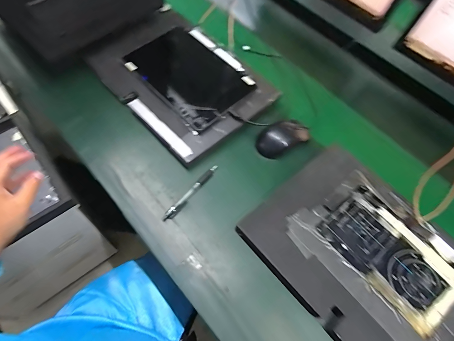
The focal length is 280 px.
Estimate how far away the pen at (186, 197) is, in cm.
50.2
